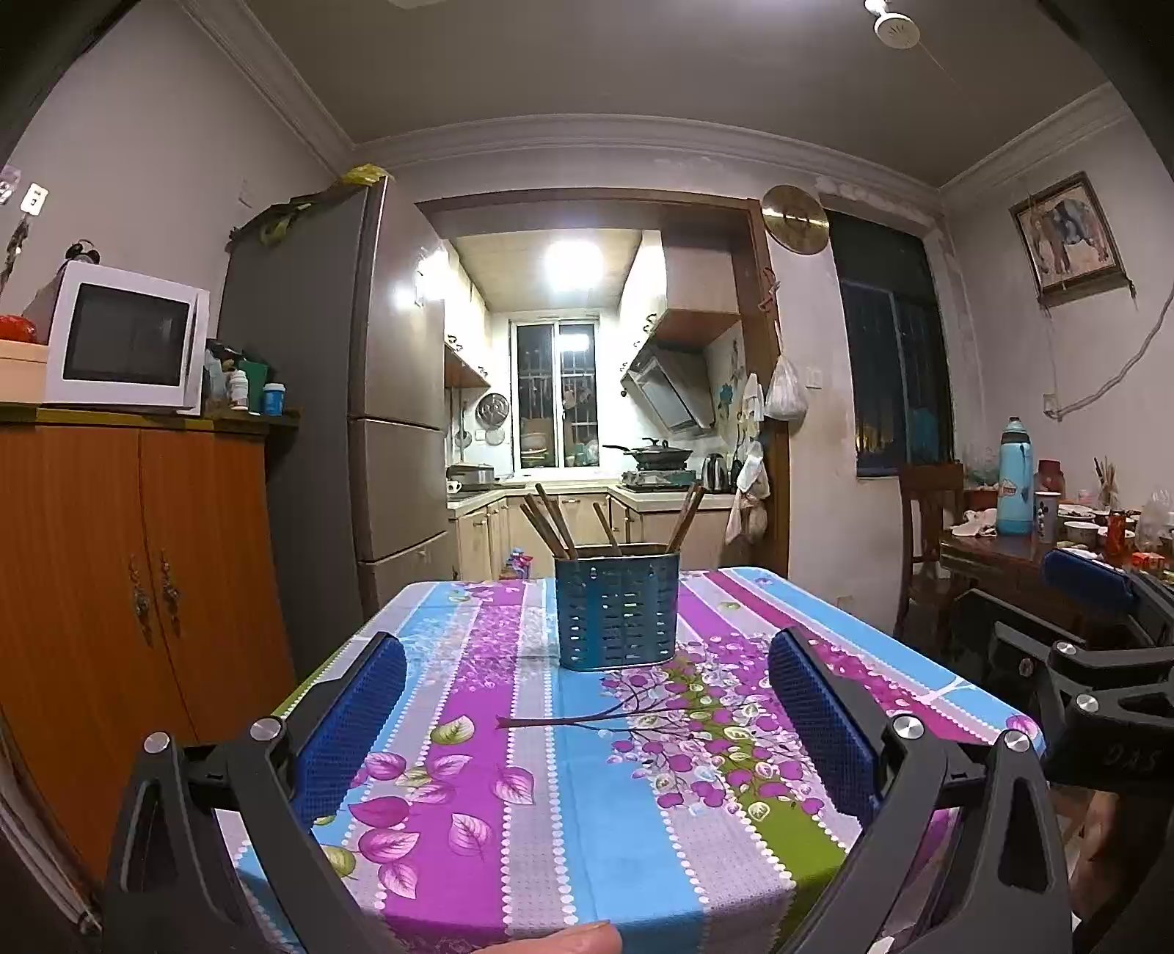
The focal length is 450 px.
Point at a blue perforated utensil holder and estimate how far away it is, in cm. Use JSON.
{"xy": [617, 604], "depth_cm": 51.3}
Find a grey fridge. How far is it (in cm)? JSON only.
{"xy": [323, 303], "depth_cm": 95.7}
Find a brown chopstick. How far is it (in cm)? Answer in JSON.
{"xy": [536, 514], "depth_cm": 49.8}
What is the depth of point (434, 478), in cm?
139.6
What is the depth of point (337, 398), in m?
0.969
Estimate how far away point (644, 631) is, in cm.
52.1
